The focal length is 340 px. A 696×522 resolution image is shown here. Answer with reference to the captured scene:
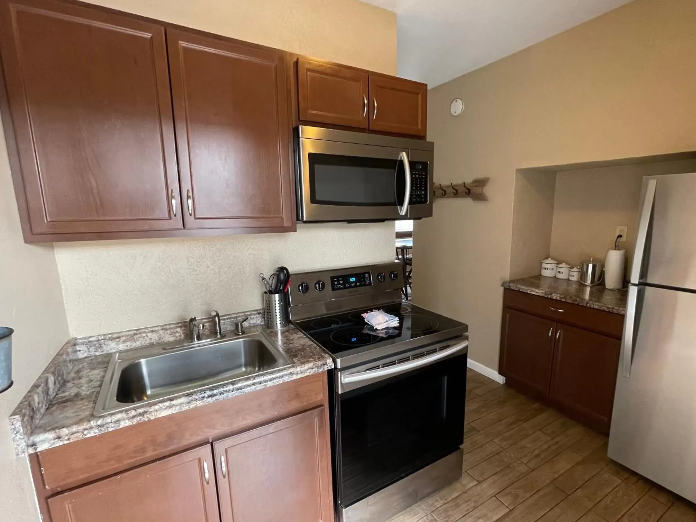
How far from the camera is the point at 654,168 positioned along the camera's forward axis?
7.22 feet

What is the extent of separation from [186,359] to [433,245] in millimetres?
2522

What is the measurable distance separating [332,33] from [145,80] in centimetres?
105

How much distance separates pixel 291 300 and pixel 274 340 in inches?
10.4

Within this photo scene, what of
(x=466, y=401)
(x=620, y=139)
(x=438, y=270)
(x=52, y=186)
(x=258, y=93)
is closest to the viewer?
(x=52, y=186)

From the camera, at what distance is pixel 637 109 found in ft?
6.14

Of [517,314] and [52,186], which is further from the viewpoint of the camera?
[517,314]

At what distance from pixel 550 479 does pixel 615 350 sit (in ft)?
2.87

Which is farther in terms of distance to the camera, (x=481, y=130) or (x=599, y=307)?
(x=481, y=130)

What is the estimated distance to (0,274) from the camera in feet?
3.42

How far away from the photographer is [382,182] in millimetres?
1711

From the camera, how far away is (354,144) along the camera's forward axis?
1.61m

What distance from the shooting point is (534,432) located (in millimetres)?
2199

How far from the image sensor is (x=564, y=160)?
2253mm

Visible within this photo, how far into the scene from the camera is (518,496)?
171 cm

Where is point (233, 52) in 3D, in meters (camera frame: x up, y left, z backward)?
(0.83, 0.45, -1.42)

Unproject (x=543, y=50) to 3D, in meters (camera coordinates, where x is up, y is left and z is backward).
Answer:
(1.47, -1.38, -2.32)

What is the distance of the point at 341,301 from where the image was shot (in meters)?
1.97

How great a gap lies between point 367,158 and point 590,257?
83.9 inches

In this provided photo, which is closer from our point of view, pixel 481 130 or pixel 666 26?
pixel 666 26

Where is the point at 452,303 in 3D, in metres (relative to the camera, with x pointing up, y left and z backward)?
(-0.42, -1.05, -3.23)

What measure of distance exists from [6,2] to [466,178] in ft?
9.19

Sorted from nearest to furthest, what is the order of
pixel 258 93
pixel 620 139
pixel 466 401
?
pixel 258 93
pixel 620 139
pixel 466 401
